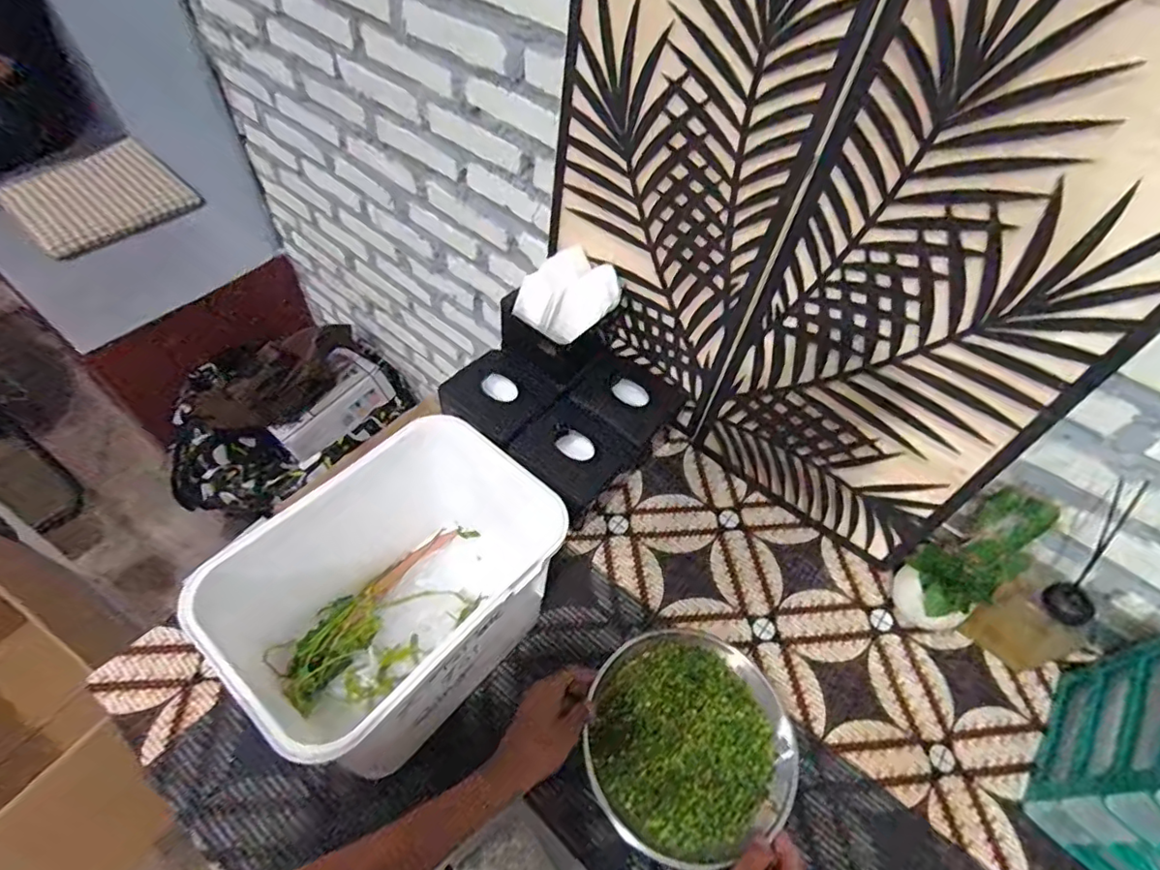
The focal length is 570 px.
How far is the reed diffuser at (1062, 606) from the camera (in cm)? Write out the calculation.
Edge pixels: (970, 640), (1149, 482)
Actual span: about 25.3 cm
Span in the image = sqrt((1149 - 970)^2 + (640 - 482)^2) = 239 px
Distance from the camera = focal length * actual span / span in the image = 570 * 25.3 / 239 = 60.3 cm
